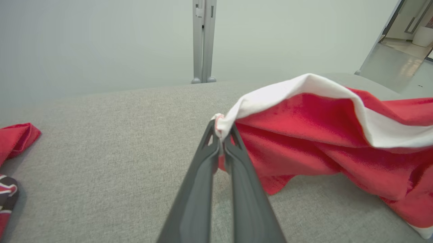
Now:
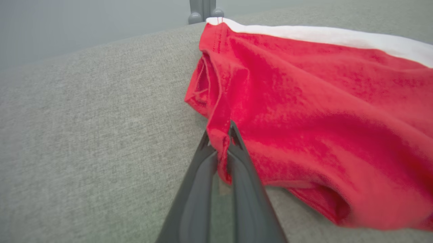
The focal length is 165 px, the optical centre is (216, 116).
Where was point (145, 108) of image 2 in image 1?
[166, 114]
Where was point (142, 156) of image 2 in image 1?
[163, 130]
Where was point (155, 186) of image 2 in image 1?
[168, 139]
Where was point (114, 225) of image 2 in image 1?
[150, 149]
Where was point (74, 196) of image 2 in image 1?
[133, 140]
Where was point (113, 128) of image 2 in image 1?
[151, 120]
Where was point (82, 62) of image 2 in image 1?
[134, 95]
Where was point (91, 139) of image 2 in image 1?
[141, 123]
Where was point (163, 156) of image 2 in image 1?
[172, 130]
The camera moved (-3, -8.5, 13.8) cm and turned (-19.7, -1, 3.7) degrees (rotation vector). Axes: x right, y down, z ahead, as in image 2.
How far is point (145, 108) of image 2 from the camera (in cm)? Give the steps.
Same point in image 1: (166, 114)
Lens distortion: small
Without the rotation = (166, 114) rotated by (19.7, 1, -3.7) degrees = (164, 58)
Shift in y = 58 - 108 = -50 px
Pixels from centre = 58 - 116 = -58 px
Depth = (focal length * move down - pixels from centre * move ahead) / shift = (165 * (-8.5) - (-58) * 13.8) / (-50) = (-1402.5 - (-800.4)) / (-50) = -602.1 / (-50) = 12.0 cm
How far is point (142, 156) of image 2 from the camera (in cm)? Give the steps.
Same point in image 1: (163, 130)
Lens distortion: small
Without the rotation = (163, 130) rotated by (19.7, 1, -3.7) degrees = (164, 76)
Shift in y = 76 - 156 = -80 px
Pixels from centre = 76 - 116 = -40 px
Depth = (focal length * move down - pixels from centre * move ahead) / shift = (165 * (-8.5) - (-40) * 13.8) / (-80) = (-1402.5 - (-552)) / (-80) = -850.5 / (-80) = 10.6 cm
